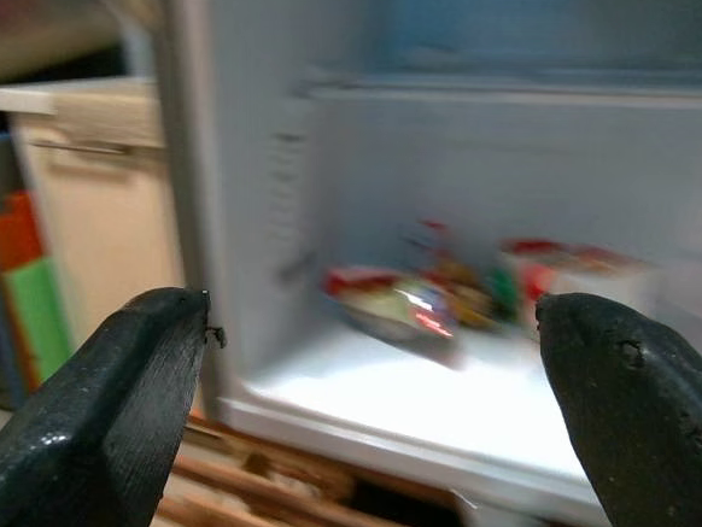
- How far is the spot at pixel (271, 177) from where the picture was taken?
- 343 mm
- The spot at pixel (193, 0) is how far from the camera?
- 248 mm
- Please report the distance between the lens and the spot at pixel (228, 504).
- 306 mm
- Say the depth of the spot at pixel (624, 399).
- 74 mm
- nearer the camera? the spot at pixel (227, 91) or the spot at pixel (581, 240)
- the spot at pixel (227, 91)
